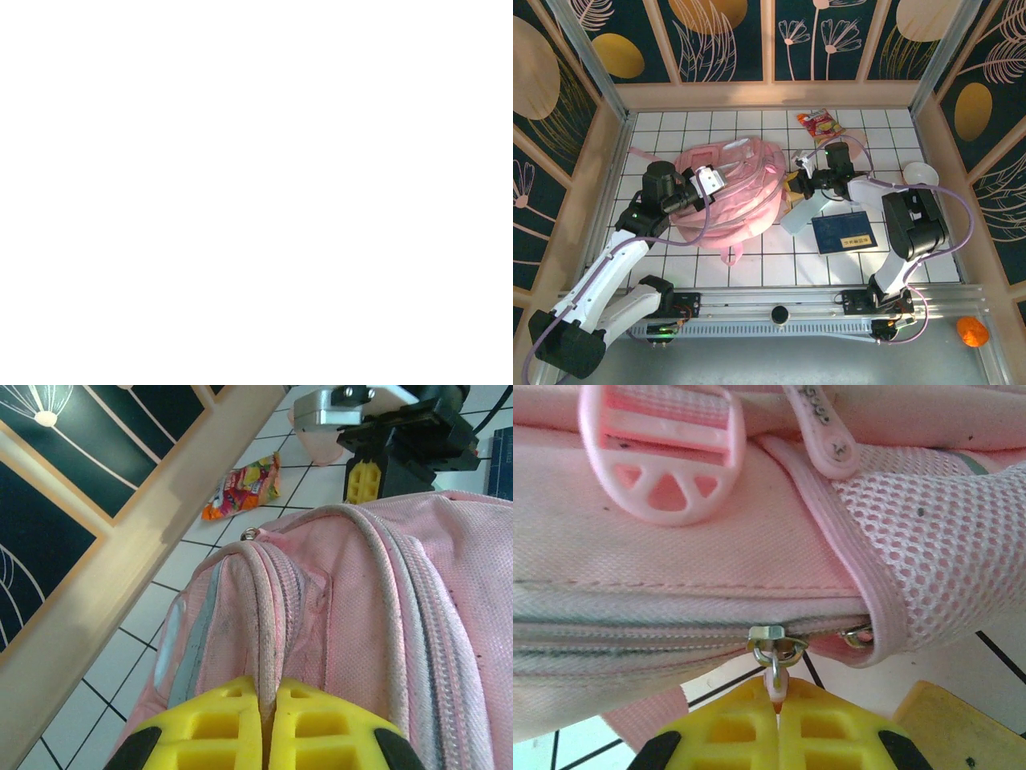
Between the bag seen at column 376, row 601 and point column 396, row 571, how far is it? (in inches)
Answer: 0.4 inches
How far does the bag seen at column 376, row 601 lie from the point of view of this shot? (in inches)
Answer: 3.6 inches
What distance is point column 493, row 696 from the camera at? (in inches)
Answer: 3.0 inches
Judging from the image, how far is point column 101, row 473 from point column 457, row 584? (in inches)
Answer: 22.5 inches
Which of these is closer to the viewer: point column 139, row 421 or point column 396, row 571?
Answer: point column 396, row 571
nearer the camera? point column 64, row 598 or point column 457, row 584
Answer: point column 457, row 584
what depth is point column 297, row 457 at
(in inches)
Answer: 23.6 inches
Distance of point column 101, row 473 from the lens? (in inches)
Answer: 20.9 inches
